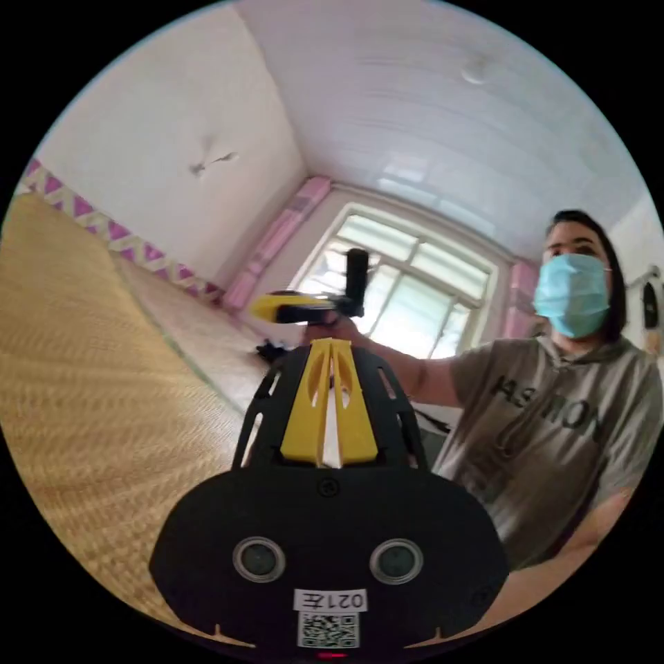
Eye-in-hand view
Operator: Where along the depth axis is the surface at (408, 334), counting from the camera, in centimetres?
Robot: About 252.9 centimetres.
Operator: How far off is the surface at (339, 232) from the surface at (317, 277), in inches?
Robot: About 34.4 inches.
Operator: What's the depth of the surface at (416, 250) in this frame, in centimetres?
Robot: About 265.0 centimetres.
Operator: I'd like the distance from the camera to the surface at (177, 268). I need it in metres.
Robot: About 1.783 metres.
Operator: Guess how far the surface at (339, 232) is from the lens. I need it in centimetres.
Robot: About 291.3 centimetres.
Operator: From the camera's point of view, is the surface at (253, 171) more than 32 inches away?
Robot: Yep.
